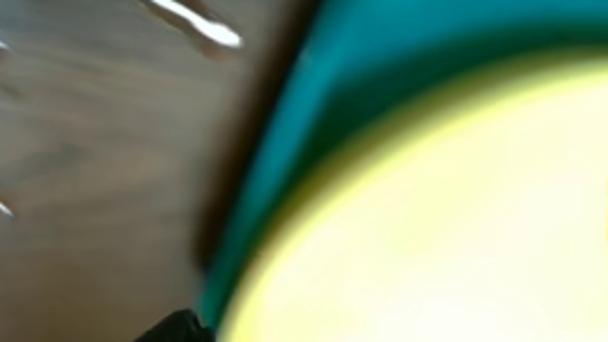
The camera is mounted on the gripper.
Relative to the camera, point (274,203) sits at a depth of 20.0 cm.
The distance of point (421,159) from point (274,203) is about 4.0 cm.
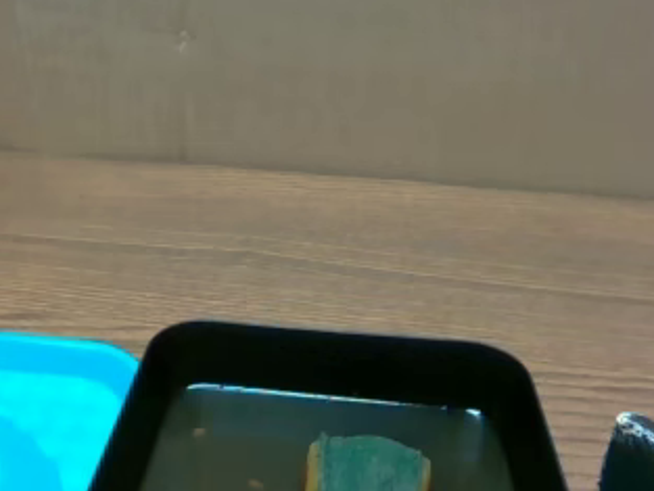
Relative to the camera, point (201,92) sits at a depth of 60.6 cm.
The distance of point (283,477) from point (88,283) is about 21.2 cm.
